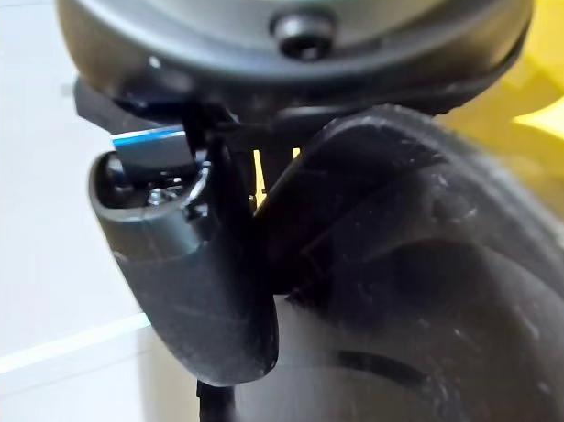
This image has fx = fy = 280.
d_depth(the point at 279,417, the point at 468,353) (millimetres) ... 55
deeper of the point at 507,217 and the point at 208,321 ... point at 208,321
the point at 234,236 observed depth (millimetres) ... 65
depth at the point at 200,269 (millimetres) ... 62
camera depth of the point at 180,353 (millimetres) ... 71
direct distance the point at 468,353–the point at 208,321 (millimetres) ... 60
